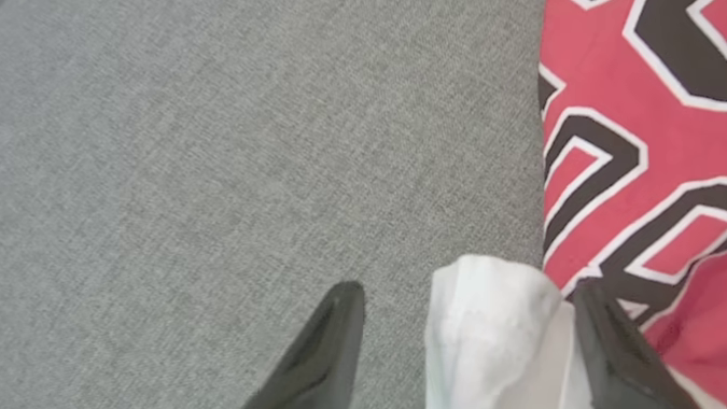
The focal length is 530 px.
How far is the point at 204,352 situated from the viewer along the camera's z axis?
0.551 feet

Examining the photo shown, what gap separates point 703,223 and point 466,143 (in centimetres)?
7.7

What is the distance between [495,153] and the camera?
16.2cm

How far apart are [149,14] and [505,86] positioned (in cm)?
13.8

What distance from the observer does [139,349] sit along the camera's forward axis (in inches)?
6.86

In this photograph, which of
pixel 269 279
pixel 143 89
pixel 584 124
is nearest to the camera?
pixel 584 124

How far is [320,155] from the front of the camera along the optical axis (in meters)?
0.177

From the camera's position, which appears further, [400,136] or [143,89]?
[143,89]

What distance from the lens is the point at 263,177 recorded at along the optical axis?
0.180 meters

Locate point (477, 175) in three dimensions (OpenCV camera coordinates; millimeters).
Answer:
(35, -9, 161)

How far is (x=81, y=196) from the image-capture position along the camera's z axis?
0.200 metres

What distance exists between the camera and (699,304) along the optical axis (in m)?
0.106

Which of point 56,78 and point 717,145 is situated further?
point 56,78

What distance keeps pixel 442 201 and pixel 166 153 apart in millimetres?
96

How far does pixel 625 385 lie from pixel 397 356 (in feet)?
0.288

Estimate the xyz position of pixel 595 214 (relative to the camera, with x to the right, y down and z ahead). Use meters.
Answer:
(0.055, 0.002, 0.119)

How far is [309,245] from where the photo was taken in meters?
0.169

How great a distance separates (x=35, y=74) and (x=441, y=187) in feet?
0.555

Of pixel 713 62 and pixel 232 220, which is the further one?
pixel 232 220

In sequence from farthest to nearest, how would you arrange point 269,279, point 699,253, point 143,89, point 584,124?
1. point 143,89
2. point 269,279
3. point 584,124
4. point 699,253

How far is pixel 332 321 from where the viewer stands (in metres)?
0.090

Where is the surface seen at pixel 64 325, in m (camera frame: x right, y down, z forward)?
(-0.095, 0.040, 0.185)

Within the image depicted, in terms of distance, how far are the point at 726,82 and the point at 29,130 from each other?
0.759ft
